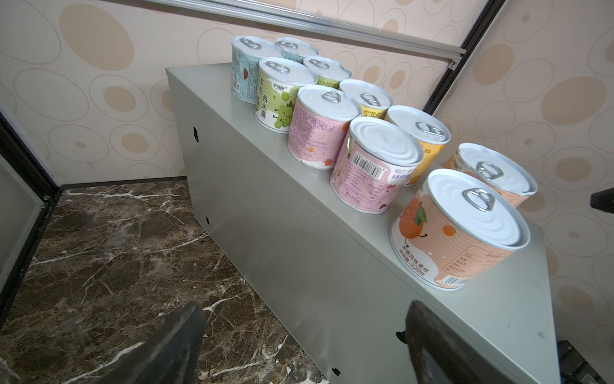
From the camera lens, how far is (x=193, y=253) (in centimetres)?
50.9

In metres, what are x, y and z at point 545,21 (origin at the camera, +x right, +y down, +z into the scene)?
(0.644, -0.426, 0.572)

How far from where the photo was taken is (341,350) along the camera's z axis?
319 millimetres

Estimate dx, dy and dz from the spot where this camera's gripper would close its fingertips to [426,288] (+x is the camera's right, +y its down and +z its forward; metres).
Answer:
(0.102, 0.024, 0.084)

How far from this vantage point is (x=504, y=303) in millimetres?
184

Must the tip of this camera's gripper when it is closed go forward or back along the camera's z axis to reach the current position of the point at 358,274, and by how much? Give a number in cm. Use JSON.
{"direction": "forward", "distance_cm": 12.9}

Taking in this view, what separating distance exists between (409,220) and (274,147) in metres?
0.165

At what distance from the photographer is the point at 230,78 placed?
1.162ft

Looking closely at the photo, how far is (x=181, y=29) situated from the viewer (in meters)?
0.451

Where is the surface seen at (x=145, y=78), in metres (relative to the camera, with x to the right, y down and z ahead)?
(-0.358, -0.240, 0.486)

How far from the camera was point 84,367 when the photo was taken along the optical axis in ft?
1.144

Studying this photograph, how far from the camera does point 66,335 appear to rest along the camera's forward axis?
36.9 cm

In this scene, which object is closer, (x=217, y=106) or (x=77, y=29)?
(x=217, y=106)

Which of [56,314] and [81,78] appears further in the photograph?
[81,78]

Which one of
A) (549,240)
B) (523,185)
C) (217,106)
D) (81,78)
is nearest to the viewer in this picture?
(523,185)

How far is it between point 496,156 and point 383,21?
20.86 inches

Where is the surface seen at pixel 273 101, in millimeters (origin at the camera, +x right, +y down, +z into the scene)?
(-36, -103, 259)

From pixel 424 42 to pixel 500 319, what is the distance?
73.5 centimetres

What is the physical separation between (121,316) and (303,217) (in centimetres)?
42.2

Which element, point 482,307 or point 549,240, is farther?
point 549,240

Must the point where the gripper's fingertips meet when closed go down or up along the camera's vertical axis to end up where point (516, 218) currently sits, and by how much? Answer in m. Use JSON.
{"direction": "up", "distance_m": 0.032}

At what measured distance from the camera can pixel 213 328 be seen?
42.2 cm

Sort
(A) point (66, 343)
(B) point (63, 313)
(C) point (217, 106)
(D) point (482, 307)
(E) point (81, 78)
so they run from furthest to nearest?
(E) point (81, 78) → (B) point (63, 313) → (A) point (66, 343) → (C) point (217, 106) → (D) point (482, 307)

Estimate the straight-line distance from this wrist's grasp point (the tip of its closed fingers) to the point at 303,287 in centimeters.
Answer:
23.7

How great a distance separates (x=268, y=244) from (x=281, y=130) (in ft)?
0.539

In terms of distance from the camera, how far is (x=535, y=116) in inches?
23.82

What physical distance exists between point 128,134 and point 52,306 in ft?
1.213
